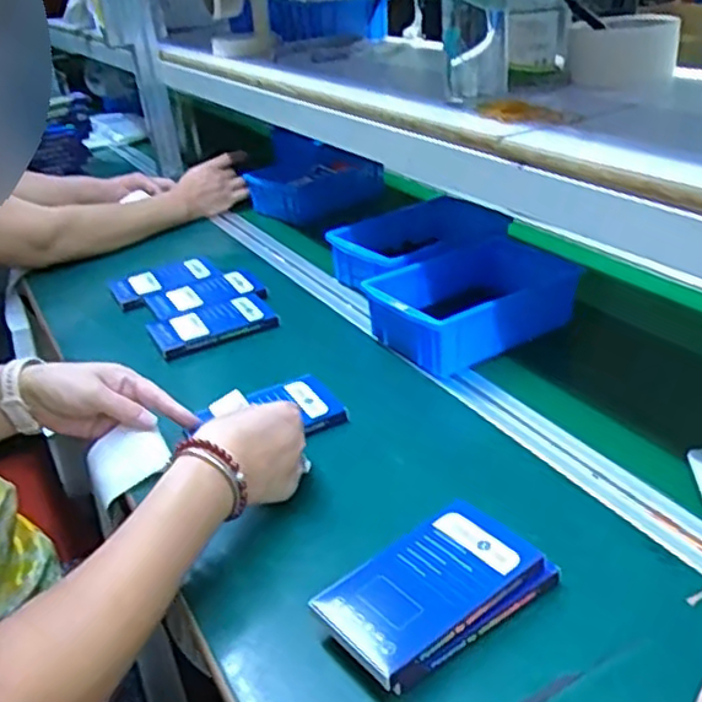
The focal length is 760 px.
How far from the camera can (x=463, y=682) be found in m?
0.439

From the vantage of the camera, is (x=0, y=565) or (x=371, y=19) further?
(x=371, y=19)

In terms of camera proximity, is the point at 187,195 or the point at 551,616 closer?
the point at 551,616

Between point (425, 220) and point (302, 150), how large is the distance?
38.0cm

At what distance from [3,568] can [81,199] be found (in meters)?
0.737

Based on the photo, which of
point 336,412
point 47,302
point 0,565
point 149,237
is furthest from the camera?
point 149,237

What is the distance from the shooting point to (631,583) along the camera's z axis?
491mm

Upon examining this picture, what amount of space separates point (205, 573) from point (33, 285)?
665 mm

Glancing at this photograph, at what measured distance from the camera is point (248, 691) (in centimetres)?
45.3

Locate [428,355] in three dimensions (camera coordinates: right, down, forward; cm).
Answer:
(7.4, 0.4, 71.7)

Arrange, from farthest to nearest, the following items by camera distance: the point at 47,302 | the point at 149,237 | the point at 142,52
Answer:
the point at 142,52 > the point at 149,237 > the point at 47,302

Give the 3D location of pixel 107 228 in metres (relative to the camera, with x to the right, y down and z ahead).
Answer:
(-0.352, -0.176, 1.101)

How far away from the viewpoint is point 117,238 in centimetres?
112.8

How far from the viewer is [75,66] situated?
212.9 cm

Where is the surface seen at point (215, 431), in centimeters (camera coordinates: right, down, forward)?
(-9.7, 5.8, 54.3)

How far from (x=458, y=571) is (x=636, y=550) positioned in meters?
0.133

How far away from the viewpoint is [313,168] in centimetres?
124.9

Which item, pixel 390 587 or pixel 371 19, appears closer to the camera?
pixel 390 587

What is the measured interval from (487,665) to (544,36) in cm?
56.9

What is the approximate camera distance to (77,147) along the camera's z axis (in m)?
1.507

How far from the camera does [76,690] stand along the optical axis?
1.348 ft

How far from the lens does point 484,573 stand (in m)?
0.474

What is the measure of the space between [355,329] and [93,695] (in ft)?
1.556
